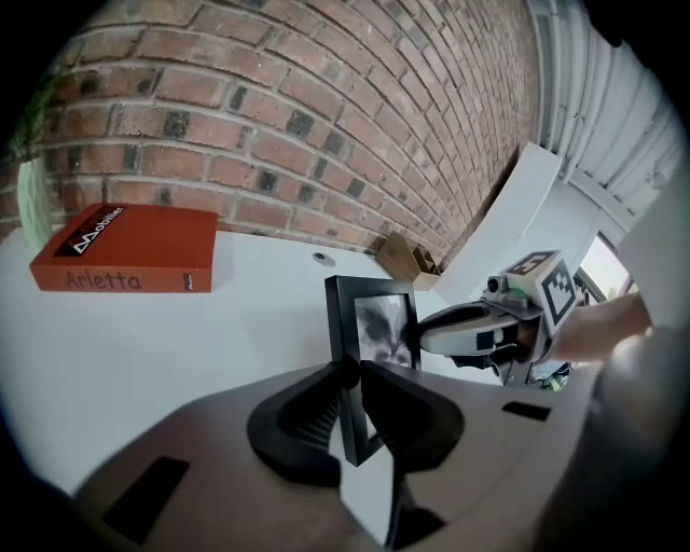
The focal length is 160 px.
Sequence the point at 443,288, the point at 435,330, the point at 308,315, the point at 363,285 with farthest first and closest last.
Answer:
the point at 443,288, the point at 308,315, the point at 435,330, the point at 363,285

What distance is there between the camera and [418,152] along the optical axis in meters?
0.370

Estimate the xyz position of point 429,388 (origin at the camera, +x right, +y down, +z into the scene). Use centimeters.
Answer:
(3.7, 5.0, 6.1)

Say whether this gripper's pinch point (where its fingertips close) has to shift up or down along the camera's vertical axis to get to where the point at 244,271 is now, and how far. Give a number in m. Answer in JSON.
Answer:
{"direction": "up", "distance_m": 0.063}

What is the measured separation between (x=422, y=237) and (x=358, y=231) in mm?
386

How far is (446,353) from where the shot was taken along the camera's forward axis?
0.462ft

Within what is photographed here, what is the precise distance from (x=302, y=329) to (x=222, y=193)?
0.266 metres

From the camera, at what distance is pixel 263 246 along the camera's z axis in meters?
0.291

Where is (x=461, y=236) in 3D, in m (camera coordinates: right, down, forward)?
(0.803, -0.291, 0.995)

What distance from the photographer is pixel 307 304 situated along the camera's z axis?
233 mm

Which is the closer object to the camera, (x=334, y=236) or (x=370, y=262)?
(x=334, y=236)

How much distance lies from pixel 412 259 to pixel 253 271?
1.284 ft

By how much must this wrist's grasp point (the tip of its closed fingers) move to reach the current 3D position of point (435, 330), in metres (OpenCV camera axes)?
(0.083, 0.002, 0.044)

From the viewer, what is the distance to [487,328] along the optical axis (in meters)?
0.124

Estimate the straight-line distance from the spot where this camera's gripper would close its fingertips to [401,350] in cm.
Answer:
5.5

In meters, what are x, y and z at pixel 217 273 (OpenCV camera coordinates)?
(-0.176, -0.006, 0.186)

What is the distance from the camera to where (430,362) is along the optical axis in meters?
0.258

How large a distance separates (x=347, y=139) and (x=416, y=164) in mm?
243

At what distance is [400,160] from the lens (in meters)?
0.364

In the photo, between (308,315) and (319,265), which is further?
(319,265)

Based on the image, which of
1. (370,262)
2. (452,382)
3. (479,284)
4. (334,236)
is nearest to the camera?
(452,382)

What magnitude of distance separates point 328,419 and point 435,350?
0.120 m

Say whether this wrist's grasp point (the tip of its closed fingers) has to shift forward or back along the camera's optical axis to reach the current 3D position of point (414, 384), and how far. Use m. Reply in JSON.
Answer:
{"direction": "back", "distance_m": 0.042}

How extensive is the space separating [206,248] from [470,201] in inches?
43.15

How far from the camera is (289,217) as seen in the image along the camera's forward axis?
32.7cm

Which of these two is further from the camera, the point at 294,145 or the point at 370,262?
the point at 370,262

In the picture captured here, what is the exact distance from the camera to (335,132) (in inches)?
9.84
